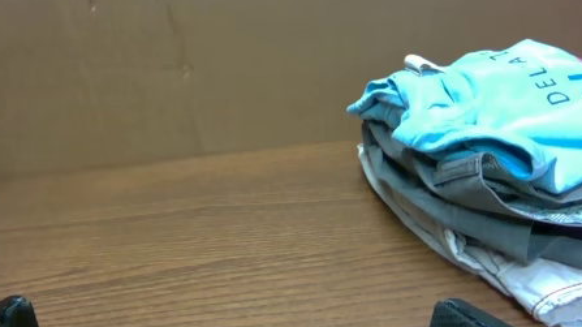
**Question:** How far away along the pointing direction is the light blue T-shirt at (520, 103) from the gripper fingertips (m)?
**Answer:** around 0.277 metres

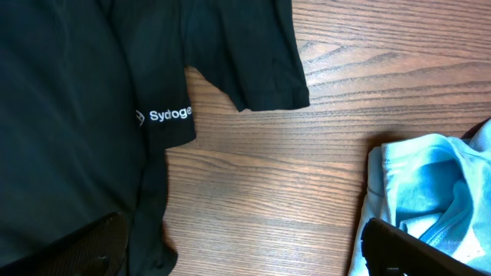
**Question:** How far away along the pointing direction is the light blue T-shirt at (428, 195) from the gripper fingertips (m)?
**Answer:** around 0.128 metres

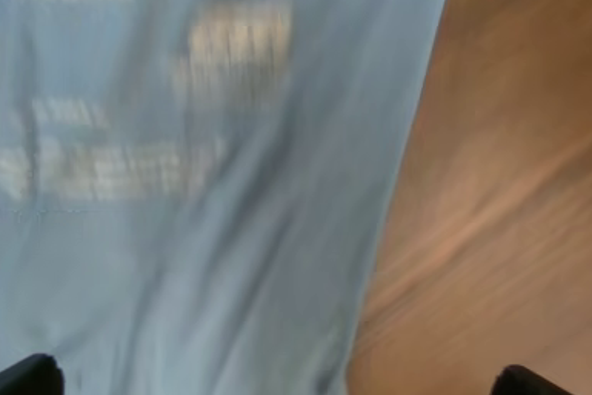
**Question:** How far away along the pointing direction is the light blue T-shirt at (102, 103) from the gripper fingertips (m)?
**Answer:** around 0.158 metres

